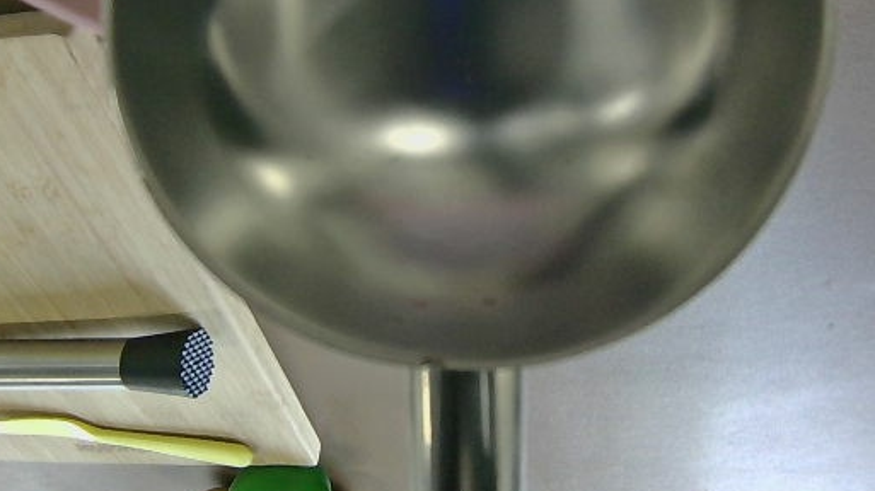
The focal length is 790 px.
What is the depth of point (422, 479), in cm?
11.0
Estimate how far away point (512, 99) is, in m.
0.111
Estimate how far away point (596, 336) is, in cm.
11.0
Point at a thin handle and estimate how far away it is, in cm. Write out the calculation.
Position in the image: (466, 413)
Endpoints: (413, 468), (519, 468)
Size in the image = 519 - 413 = 106 px
Actual size: about 1.5 cm
Depth = focal length * actual size / size in the image = 790 * 1.5 / 106 = 11.2 cm
